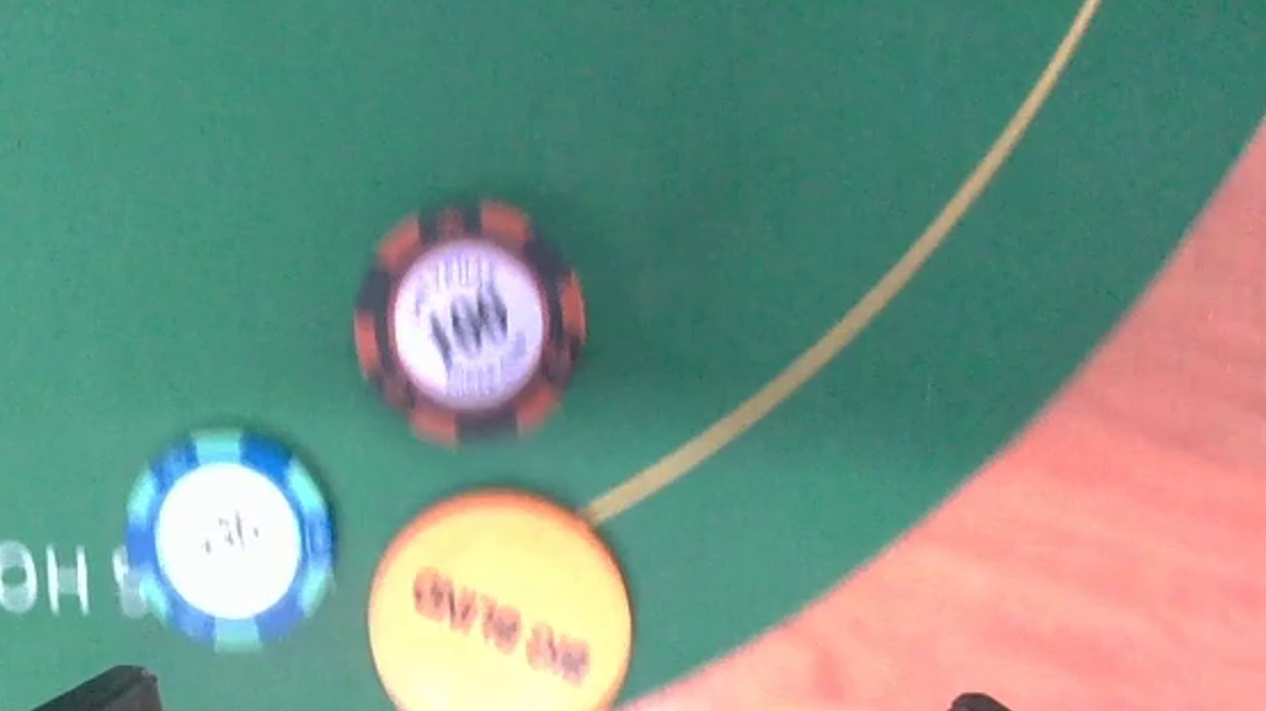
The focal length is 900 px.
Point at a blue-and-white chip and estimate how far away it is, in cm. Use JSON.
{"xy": [231, 538], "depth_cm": 16.7}
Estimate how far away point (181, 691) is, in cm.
17.5
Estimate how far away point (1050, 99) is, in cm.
15.6
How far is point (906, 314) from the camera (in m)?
0.16
